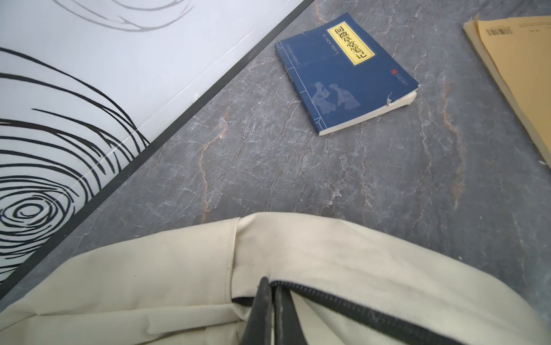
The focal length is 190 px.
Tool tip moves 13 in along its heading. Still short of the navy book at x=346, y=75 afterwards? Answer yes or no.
No.
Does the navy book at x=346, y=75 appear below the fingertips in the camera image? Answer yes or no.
No.
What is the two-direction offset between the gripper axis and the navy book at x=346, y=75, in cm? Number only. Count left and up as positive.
[-10.3, 8.2]
